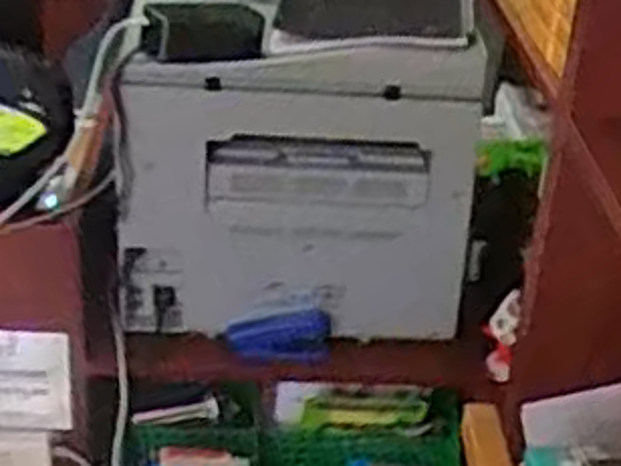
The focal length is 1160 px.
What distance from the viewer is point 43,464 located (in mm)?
1367

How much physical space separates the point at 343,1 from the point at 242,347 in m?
0.433

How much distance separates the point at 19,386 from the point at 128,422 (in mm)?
133

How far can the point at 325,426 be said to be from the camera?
4.479 feet

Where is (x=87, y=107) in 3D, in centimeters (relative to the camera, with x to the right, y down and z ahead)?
(-24.2, -13.5, 128.9)

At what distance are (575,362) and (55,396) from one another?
1.944ft

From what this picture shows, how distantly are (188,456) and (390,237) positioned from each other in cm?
34.4

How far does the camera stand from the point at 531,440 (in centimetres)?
115.1

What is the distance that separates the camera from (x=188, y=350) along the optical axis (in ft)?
4.424

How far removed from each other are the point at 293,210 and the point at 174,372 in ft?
0.772

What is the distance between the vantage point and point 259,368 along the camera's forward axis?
53.20 inches

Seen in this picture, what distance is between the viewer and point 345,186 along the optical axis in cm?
129.5

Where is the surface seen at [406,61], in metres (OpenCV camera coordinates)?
(0.101, -0.179, 1.234)

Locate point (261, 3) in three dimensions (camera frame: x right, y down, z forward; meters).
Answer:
(-0.058, -0.274, 1.421)

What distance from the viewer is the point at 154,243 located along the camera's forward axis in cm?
131.2

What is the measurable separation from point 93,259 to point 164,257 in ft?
0.491

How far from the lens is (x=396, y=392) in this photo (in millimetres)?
1359

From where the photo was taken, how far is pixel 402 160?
1291 mm
